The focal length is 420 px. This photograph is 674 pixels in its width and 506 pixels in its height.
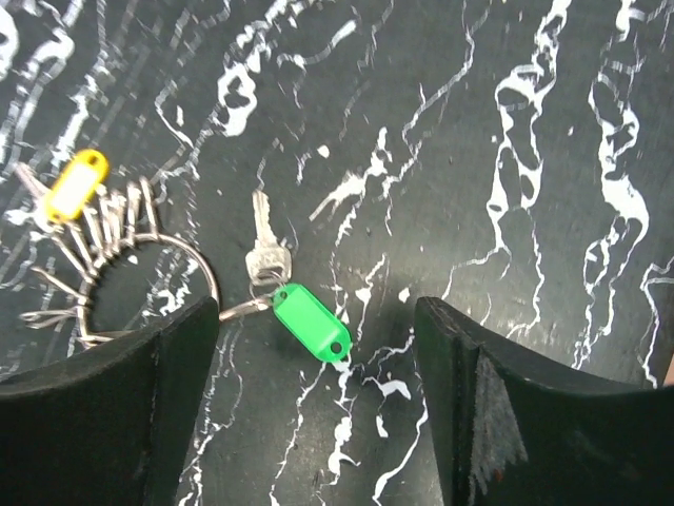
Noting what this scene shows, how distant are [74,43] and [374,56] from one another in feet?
0.627

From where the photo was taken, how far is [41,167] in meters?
0.252

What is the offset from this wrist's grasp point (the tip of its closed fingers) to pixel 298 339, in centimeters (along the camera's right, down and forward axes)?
(-1.3, 2.7, 7.1)

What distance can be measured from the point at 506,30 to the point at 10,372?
343 mm

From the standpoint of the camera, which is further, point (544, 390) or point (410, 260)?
point (410, 260)

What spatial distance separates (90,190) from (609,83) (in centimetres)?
29.6

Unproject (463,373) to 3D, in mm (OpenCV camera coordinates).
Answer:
(29, 27, 96)

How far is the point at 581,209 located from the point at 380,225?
0.103m

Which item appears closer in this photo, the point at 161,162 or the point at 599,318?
the point at 599,318

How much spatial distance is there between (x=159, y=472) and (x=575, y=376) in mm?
92

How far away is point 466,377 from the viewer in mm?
95

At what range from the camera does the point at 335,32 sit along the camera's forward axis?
9.40 inches

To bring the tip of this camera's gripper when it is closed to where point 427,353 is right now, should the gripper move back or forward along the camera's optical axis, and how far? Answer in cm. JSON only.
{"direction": "back", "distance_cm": 1.9}

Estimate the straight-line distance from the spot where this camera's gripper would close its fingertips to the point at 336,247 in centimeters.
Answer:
7.8

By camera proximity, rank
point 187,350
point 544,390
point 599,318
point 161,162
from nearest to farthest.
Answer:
1. point 544,390
2. point 187,350
3. point 599,318
4. point 161,162

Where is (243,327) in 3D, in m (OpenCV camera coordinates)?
(-0.051, 0.038, 0.225)

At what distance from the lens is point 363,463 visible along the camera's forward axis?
0.684ft

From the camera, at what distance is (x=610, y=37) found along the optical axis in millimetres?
219

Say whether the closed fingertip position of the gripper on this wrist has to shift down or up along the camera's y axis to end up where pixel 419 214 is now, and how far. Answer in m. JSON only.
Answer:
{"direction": "up", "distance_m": 0.039}

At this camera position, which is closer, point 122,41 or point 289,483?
point 289,483

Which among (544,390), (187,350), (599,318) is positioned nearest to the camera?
(544,390)

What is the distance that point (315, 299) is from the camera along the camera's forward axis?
0.715 feet

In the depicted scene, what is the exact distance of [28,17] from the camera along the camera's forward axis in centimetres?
26.6

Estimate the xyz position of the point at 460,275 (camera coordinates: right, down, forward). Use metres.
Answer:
(0.063, 0.010, 0.214)

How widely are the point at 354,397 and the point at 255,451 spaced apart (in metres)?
0.060

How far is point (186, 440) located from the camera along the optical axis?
0.379ft

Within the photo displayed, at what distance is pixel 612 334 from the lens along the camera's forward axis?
7.93 inches
